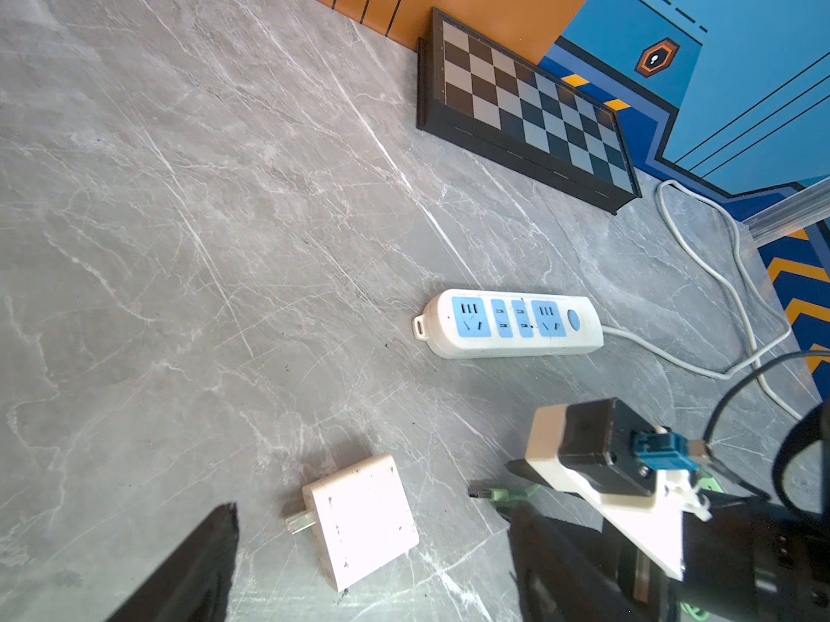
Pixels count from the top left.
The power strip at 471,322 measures 5 cm across.
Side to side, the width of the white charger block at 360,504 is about 6 cm.
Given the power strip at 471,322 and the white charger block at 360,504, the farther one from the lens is the power strip.
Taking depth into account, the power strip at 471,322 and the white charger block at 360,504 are 16 cm apart.
